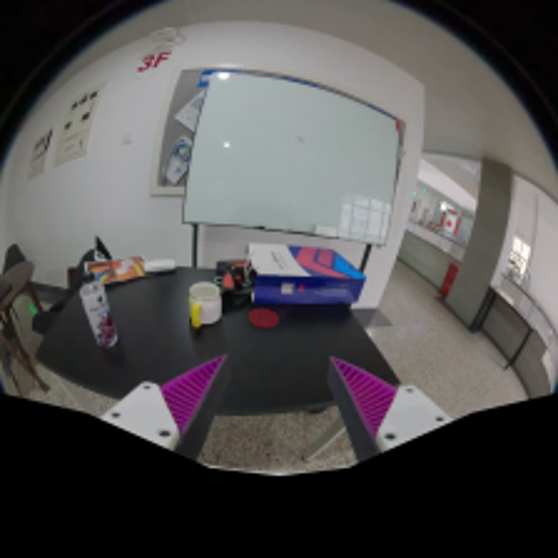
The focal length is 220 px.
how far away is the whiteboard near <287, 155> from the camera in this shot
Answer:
About 992 mm.
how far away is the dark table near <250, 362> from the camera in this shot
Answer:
About 468 mm.
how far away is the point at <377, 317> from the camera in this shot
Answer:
About 2218 mm.
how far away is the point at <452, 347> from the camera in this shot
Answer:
About 1837 mm.
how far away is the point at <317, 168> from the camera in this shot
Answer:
About 1042 mm.
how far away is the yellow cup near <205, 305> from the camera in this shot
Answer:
About 522 mm.
